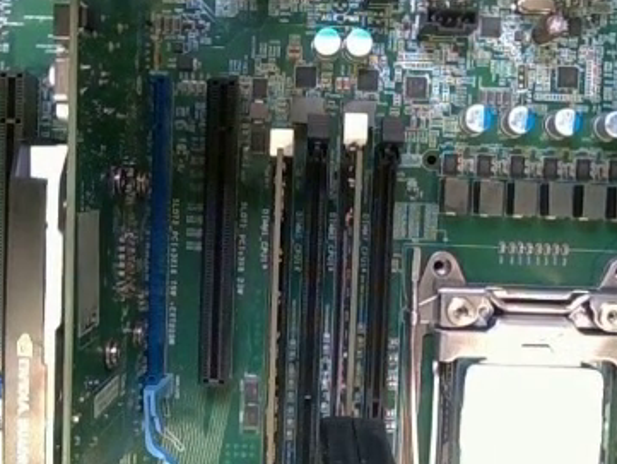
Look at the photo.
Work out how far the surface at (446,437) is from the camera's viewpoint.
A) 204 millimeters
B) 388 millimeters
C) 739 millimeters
A) 204 millimeters
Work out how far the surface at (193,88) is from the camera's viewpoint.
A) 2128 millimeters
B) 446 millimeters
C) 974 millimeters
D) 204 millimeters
D) 204 millimeters
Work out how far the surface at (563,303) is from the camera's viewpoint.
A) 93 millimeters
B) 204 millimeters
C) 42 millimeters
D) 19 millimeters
B) 204 millimeters
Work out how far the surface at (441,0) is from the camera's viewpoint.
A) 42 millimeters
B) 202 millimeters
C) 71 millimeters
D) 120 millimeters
B) 202 millimeters
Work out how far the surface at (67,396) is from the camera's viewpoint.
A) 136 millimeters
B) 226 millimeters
A) 136 millimeters
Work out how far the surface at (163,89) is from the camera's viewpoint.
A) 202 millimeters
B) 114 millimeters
A) 202 millimeters
